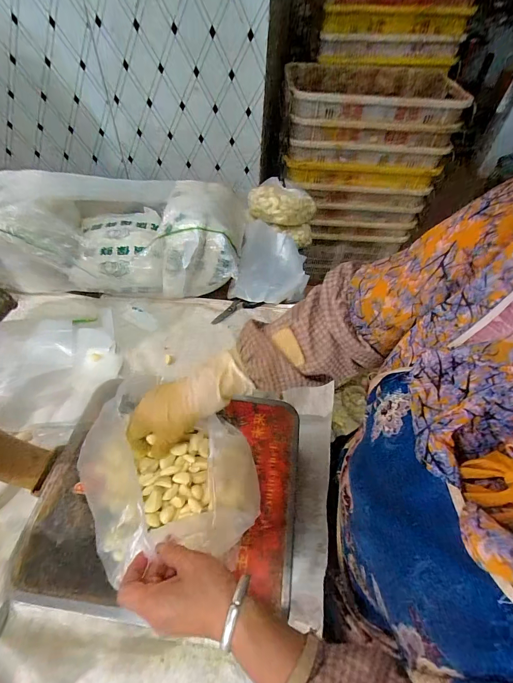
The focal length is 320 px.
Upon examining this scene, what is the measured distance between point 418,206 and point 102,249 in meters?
1.308

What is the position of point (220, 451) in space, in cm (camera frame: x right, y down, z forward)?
(-4.9, 15.0, 44.0)

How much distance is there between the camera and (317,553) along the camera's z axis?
1.514 ft

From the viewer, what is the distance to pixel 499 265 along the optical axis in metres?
0.214

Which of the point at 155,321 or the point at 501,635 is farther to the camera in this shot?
the point at 155,321

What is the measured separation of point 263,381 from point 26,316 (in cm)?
64.5

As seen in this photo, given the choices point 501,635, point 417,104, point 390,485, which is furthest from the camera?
point 417,104

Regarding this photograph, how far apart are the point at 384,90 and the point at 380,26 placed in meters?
0.274

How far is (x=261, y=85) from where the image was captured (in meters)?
1.047

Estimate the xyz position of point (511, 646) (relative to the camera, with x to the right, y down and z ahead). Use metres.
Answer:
(0.126, 0.151, 0.161)

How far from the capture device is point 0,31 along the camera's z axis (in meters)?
1.005

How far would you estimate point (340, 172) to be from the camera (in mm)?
1330

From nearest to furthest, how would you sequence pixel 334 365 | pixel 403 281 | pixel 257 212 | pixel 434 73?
pixel 403 281
pixel 334 365
pixel 257 212
pixel 434 73

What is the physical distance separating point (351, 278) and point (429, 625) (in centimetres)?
28.9

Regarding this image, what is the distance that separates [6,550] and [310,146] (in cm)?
141.5

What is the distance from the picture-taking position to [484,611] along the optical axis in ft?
0.571

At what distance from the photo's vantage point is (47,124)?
1.203m

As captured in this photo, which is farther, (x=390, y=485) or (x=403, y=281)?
(x=403, y=281)

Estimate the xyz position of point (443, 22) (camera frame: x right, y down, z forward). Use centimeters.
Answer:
(76.9, -130.7, 133.2)

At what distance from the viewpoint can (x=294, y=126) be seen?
1.170 metres

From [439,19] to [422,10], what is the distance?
11.4cm

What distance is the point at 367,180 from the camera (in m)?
1.342

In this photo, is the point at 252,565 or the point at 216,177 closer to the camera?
the point at 252,565
